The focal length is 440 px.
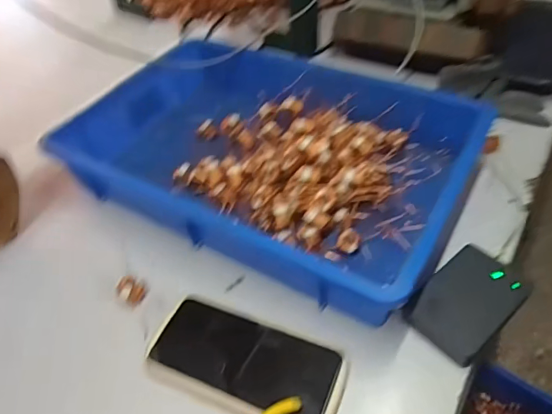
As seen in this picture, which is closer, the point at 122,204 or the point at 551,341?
the point at 122,204

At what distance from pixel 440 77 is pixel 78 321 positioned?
0.533 meters

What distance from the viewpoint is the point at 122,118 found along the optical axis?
1.921 feet

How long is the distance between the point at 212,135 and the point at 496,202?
35.6 cm

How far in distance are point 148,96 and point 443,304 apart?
1.463 ft

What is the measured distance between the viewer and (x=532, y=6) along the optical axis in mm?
704

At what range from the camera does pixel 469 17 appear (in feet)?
2.373

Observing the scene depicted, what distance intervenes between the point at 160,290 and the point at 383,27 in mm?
486

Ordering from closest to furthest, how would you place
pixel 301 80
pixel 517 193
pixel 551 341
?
pixel 517 193
pixel 301 80
pixel 551 341

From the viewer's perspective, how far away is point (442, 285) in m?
0.394

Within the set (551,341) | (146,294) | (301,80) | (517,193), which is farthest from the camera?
(551,341)

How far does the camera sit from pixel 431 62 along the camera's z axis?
0.605 meters

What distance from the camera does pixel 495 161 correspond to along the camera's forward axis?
0.522 meters

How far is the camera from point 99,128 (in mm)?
560

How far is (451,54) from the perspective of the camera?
0.591 m

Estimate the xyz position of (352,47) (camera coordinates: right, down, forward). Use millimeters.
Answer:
(121, -252, 702)

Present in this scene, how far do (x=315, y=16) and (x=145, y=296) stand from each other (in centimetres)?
52.8

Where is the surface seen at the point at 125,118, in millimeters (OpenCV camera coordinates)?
(-199, -117, 588)

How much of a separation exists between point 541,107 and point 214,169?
428mm

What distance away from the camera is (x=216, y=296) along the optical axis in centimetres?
43.5

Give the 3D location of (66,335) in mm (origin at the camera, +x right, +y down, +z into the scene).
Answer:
(-195, 120, 415)

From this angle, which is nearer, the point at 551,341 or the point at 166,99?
the point at 166,99

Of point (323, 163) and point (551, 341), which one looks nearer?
point (323, 163)
